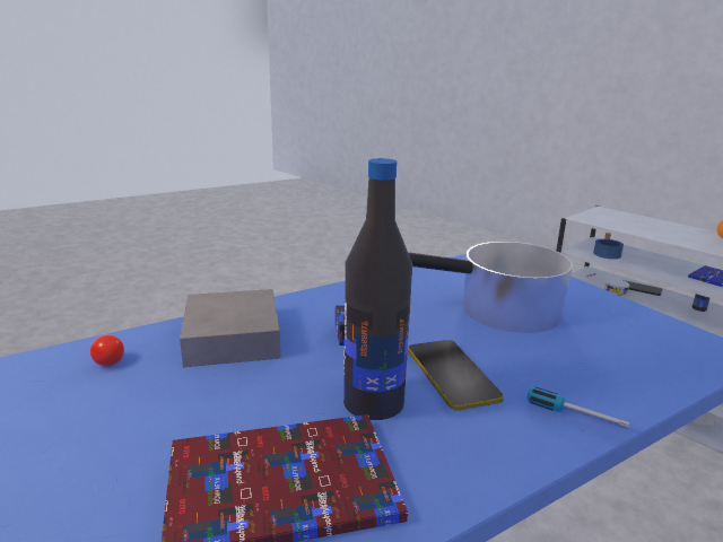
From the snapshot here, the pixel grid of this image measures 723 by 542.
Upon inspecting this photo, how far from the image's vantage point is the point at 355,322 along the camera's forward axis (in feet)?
2.02

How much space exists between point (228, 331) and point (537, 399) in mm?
413

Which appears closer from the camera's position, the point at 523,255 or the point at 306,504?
the point at 306,504

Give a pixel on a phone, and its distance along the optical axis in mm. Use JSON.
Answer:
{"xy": [454, 375], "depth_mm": 733}

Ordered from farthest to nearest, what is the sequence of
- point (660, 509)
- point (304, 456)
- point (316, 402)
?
point (660, 509) → point (316, 402) → point (304, 456)

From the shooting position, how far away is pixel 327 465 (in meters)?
0.56

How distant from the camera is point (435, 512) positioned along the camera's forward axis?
0.53m

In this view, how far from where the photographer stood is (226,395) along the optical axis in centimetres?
69.3

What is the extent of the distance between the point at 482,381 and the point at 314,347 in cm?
24.7

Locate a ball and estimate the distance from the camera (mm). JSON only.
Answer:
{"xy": [106, 350], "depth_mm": 728}

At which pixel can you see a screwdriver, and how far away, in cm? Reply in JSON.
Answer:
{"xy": [562, 404], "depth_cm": 66.7}

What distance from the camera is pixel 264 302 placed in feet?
2.77

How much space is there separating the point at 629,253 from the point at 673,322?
1.34 metres

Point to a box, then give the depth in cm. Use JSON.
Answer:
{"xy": [229, 328], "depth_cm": 76.4}

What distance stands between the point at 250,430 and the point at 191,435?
70mm

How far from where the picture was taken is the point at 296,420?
25.60 inches

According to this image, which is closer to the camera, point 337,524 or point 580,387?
point 337,524

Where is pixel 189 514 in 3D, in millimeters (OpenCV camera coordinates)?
(-157, 222, 501)

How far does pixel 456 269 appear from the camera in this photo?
880 millimetres

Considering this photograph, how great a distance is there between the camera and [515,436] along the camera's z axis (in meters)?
0.63

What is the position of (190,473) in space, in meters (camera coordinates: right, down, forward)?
(-0.171, 0.202, 0.548)
